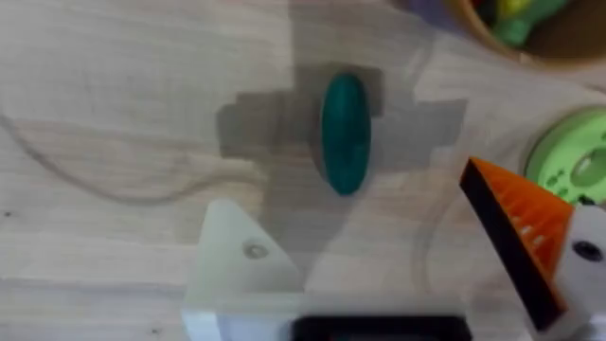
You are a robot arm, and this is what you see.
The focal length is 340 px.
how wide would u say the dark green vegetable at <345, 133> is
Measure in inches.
1.3 inches

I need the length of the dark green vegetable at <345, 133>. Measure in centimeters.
8.5 centimeters

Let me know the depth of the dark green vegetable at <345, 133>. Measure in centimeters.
23.0 centimeters

